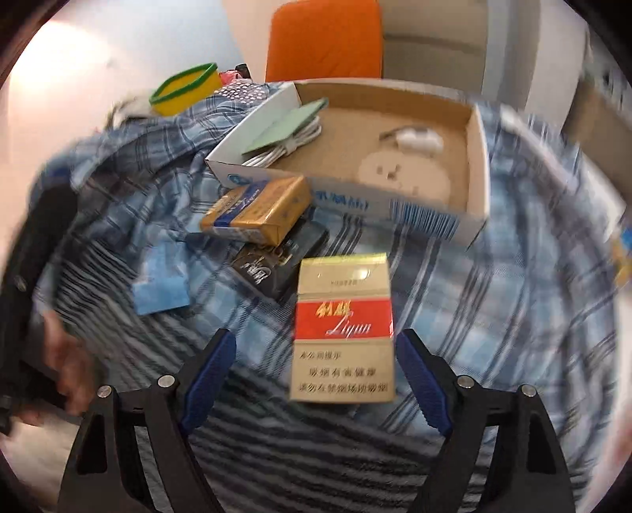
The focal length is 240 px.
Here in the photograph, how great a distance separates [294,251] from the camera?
0.543ft

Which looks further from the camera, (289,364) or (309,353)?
(289,364)

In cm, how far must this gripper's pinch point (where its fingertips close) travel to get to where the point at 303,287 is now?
3.0

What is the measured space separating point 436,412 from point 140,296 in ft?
0.58

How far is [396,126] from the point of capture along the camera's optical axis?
239mm

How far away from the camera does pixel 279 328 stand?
16.3 centimetres

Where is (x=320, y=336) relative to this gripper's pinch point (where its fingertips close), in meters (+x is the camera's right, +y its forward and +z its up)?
(0.002, -0.004, -0.001)

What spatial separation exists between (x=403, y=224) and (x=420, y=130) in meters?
0.10

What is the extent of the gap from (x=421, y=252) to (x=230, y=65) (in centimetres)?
350.9

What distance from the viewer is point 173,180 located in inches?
10.04

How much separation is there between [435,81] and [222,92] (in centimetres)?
86.0

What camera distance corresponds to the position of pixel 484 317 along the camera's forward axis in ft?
0.44

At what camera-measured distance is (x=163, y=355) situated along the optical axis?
0.13 meters

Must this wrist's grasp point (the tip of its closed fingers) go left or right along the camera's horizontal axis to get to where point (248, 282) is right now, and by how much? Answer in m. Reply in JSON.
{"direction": "left", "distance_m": 0.047}

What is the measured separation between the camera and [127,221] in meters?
0.23

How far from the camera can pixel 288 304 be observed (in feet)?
0.56

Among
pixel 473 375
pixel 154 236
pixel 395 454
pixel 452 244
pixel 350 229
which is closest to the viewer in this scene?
pixel 395 454

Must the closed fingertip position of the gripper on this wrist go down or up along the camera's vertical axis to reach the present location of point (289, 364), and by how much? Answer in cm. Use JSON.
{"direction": "down", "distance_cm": 2.8}

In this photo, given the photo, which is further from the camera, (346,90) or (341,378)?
(346,90)

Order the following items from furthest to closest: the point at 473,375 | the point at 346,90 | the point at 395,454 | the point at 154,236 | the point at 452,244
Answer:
the point at 346,90 → the point at 154,236 → the point at 452,244 → the point at 473,375 → the point at 395,454

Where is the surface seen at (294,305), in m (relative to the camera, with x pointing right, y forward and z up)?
(-0.015, 0.169, -0.027)

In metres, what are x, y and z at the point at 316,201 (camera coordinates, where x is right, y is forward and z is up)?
(0.000, 0.191, 0.052)

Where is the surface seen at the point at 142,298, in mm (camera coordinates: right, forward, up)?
(-119, 134, -22)

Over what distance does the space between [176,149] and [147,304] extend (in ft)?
0.71

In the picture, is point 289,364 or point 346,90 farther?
point 346,90

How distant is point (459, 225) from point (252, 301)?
156 millimetres

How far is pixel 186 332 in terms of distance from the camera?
0.449ft
